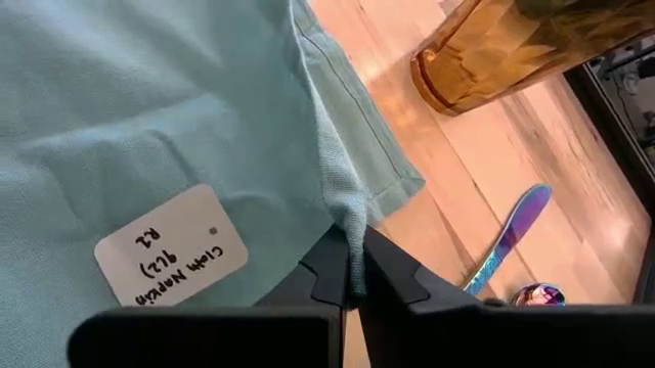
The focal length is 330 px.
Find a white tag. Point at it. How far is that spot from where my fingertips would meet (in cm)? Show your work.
Where the fingertips would meet: at (360, 241), depth ≈ 10.9 cm
White tag: at (178, 249), depth ≈ 13.1 cm
Ahead = object depth - fingertip depth = 13.1 - 10.9 = 2.2 cm
Right of the fingertips ≈ -7.0 cm
Down from the fingertips ≈ 0.7 cm
Straight-line distance = √(ahead² + right² + down²) = √(2.2² + (-7.0)² + 0.7²) = 7.4 cm
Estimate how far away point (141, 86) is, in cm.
14.3
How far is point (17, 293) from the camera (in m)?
0.112
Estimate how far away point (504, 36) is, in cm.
18.4
